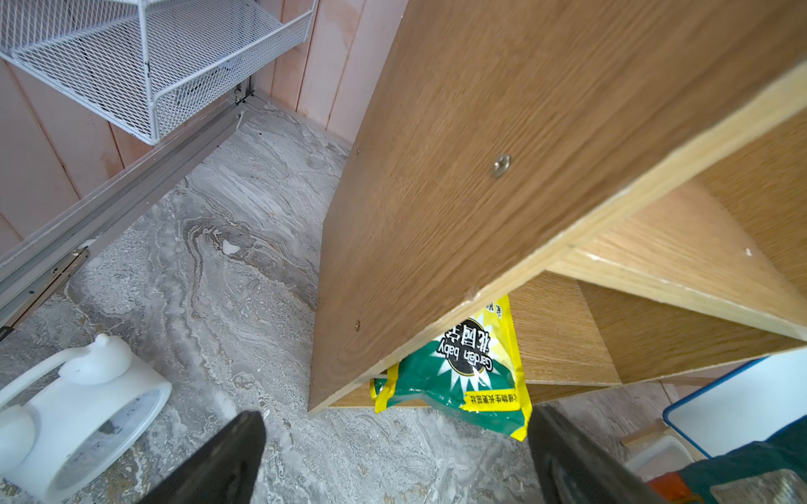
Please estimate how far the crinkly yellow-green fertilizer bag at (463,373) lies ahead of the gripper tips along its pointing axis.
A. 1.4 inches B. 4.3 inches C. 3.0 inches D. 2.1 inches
C.
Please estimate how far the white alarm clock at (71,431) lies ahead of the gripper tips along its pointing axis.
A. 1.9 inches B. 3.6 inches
A.
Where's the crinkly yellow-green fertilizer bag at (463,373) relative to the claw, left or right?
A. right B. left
A.
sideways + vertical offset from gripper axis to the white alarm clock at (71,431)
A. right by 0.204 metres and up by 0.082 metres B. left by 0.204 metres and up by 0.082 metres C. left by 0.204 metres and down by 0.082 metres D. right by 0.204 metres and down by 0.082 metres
C.
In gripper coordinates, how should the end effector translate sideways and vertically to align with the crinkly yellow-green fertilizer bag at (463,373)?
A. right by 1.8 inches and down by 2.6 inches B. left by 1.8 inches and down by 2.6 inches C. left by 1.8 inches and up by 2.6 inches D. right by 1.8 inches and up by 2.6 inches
A.
